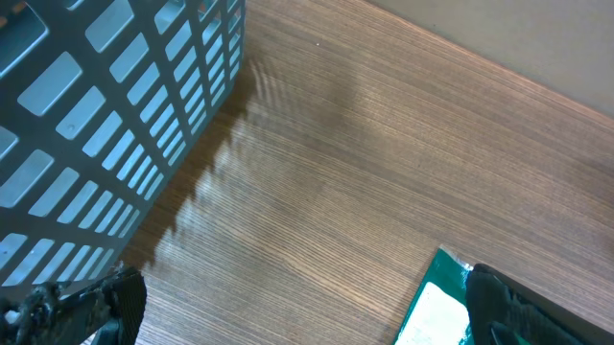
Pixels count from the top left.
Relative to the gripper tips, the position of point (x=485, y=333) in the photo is lower.
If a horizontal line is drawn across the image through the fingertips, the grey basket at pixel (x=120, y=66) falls above it.
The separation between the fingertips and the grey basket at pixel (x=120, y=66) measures 143 mm.
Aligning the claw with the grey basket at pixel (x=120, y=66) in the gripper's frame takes 95 mm to the left and 52 mm up.
